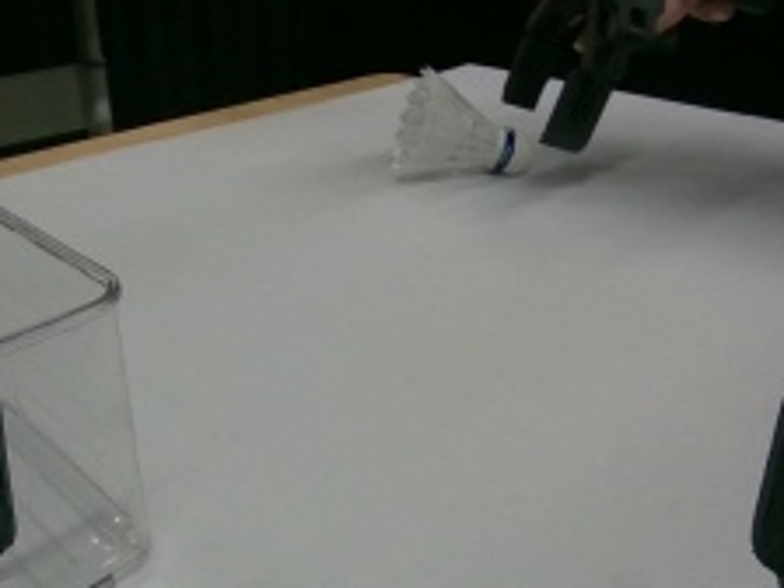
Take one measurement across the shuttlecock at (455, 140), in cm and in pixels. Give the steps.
True size ≈ 4.6 cm
Edge pixels: (455, 89), (455, 173)
Size in the image = 173 − 89 = 84 px
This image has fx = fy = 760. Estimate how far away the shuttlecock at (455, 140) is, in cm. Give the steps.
Depth = focal length × true size / size in the image = 760 × 4.6 / 84 = 41.6 cm
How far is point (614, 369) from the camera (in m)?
0.275
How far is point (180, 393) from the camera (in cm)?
25.8
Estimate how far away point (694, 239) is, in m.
0.373
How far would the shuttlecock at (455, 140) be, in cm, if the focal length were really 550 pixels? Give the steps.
Depth = focal length × true size / size in the image = 550 × 4.6 / 84 = 30.1 cm
